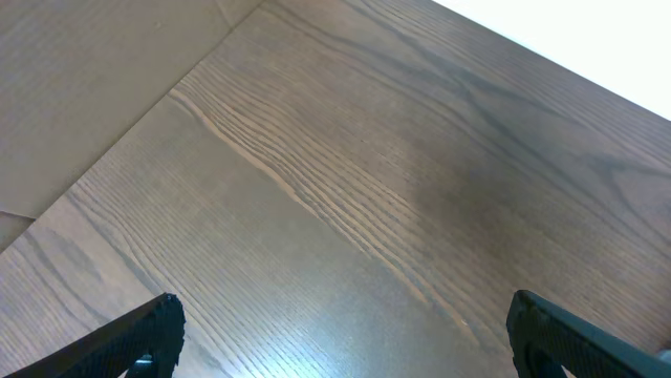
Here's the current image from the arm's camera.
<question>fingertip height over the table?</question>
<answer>About 29.4 centimeters</answer>
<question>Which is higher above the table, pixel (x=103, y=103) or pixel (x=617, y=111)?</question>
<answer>Pixel (x=103, y=103)</answer>
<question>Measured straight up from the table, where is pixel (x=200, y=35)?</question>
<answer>About 3.0 centimeters</answer>
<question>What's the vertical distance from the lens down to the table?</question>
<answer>About 39.4 centimeters</answer>
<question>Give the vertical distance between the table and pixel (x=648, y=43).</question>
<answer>About 5.6 centimeters</answer>
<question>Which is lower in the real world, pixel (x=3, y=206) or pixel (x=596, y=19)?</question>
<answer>Pixel (x=3, y=206)</answer>
